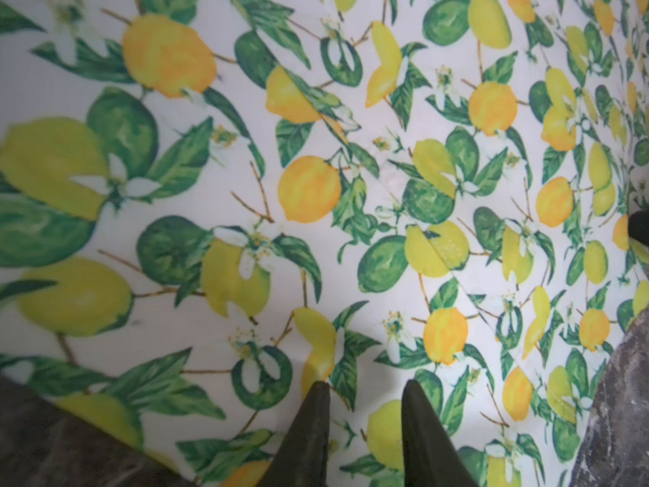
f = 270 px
How far across, left or right, is the cloth at (290, 193) from the jaws? Use a full sentence.
Answer:
In the left-right direction, the cloth at (290, 193) is displaced from the claw by 1.0 inches to the left.
Is the gripper going to be short of the cloth at (290, 193) even after moving 0.66 inches in the direction it points? (Y/N)
Answer:
Y
